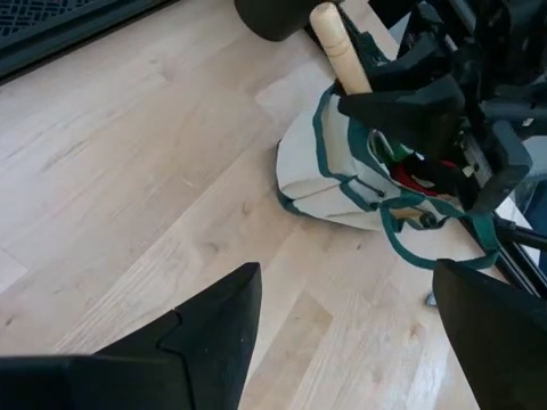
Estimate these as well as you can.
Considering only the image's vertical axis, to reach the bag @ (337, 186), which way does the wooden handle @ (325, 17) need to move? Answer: down
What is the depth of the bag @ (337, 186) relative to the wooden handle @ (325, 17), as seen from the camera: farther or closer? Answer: farther
